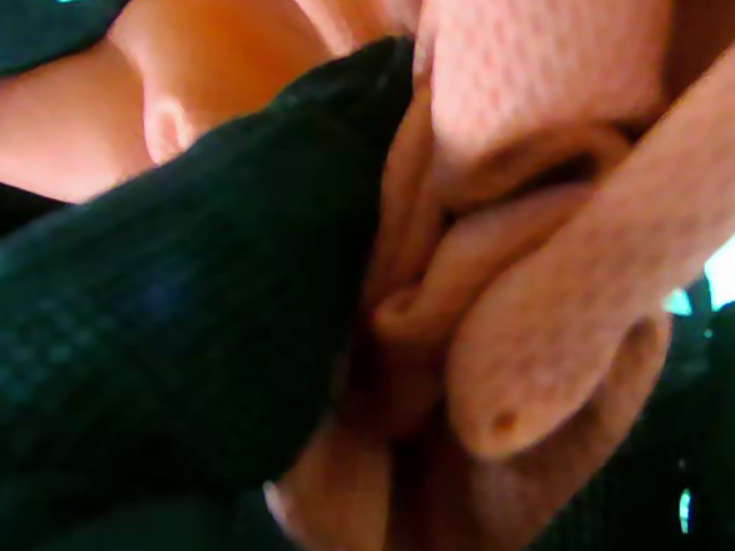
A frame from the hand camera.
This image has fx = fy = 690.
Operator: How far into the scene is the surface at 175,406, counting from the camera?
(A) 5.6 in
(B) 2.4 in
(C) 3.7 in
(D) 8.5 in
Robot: (B)
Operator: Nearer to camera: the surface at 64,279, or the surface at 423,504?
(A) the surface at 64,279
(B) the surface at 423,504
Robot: (A)
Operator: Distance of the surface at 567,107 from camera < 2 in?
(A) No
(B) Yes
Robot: (A)
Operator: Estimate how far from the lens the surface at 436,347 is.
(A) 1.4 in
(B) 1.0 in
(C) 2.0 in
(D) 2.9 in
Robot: (D)
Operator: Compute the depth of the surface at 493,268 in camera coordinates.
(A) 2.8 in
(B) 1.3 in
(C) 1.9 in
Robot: (A)
